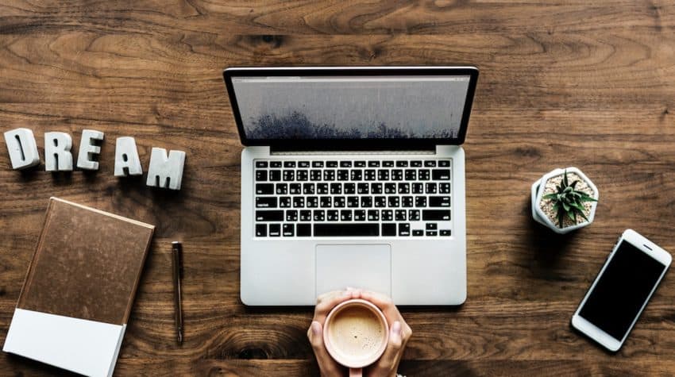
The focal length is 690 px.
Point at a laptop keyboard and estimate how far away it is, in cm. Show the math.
Location: (352, 198)
Opposite edges: (255, 198), (450, 197)
Apparent size = sqrt((450 - 255)**2 + (198 - 197)**2) = 195 px
Actual size ~ 26.5 cm
Distance = focal length * actual size / apparent size = 690 * 26.5 / 195 = 93.8 cm
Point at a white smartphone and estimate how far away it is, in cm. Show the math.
Location: (621, 290)
Opposite edges: (592, 339), (649, 242)
Apparent size = sqrt((649 - 592)**2 + (339 - 242)**2) = 113 px
Actual size ~ 15.3 cm
Distance = focal length * actual size / apparent size = 690 * 15.3 / 113 = 93.4 cm
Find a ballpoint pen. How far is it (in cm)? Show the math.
Location: (177, 287)
Opposite edges: (176, 241), (179, 344)
Apparent size = sqrt((179 - 176)**2 + (344 - 241)**2) = 103 px
Actual size ~ 14.2 cm
Distance = focal length * actual size / apparent size = 690 * 14.2 / 103 = 95.1 cm
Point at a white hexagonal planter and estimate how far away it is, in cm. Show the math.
Location: (540, 194)
Opposite edges: (531, 203), (599, 196)
Apparent size = sqrt((599 - 531)**2 + (203 - 196)**2) = 68 px
Actual size ~ 9.0 cm
Distance = focal length * actual size / apparent size = 690 * 9.0 / 68 = 91.3 cm
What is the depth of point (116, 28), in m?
0.978
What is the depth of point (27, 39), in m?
0.980
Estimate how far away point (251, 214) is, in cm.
92.9
